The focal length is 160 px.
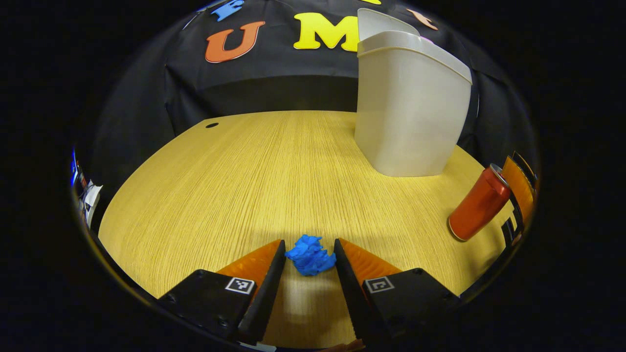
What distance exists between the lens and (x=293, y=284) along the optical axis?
11.0cm

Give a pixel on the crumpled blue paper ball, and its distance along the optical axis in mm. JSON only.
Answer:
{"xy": [309, 254], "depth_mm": 120}

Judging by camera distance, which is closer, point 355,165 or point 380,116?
point 380,116

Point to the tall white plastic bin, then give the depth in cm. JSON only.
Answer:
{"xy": [410, 107], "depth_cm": 15.0}

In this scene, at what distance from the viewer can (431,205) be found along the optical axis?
0.181m

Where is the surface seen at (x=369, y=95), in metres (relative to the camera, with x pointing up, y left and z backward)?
(0.159, -0.097, -0.208)

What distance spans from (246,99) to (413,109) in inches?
23.42

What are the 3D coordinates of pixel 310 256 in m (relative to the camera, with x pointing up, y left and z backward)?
(-0.073, 0.000, -0.119)

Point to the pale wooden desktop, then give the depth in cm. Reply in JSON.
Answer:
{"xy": [234, 181], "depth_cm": 21.4}

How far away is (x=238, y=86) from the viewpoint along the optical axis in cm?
47.0

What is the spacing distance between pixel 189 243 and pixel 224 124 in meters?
0.464

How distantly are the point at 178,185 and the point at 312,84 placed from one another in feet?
1.844

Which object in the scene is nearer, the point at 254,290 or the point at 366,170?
the point at 254,290

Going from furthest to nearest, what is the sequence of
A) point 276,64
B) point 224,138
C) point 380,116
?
point 276,64
point 224,138
point 380,116

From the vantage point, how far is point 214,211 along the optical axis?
0.548 ft

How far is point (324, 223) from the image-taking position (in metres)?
0.162

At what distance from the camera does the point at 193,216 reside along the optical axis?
156 millimetres

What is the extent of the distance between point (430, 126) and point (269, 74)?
0.572 metres

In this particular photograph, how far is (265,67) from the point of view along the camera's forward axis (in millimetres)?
429

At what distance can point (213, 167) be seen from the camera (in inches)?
9.51
